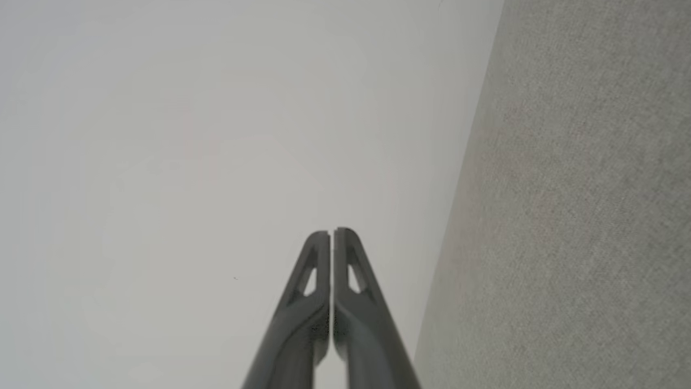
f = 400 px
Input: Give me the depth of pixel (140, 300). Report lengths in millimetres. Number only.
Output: 636
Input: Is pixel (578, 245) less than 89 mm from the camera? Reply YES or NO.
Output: NO
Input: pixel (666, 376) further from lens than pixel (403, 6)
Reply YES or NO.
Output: NO
